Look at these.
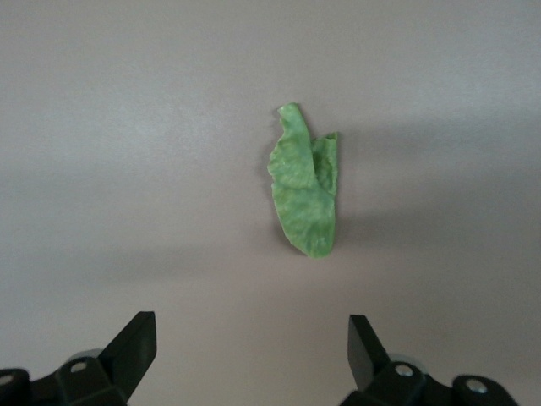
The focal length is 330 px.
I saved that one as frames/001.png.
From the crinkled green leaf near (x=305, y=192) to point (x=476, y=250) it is 0.19m.
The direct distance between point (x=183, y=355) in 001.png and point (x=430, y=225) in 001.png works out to 0.30m.
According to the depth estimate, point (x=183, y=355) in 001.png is 0.36m from the camera.
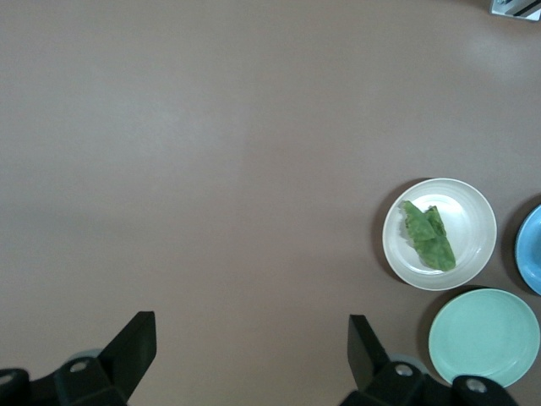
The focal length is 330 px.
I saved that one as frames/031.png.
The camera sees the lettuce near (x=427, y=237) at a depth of 0.56m.
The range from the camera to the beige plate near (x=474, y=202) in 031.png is 0.57m.
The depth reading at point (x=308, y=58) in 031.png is 0.56m.
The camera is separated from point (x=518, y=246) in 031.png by 0.57m.
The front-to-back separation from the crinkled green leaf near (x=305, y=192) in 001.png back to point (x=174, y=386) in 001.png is 0.06m.
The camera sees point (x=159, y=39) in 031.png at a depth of 0.55m.
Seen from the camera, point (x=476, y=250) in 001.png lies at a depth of 0.33m.
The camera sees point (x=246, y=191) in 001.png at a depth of 0.32m.
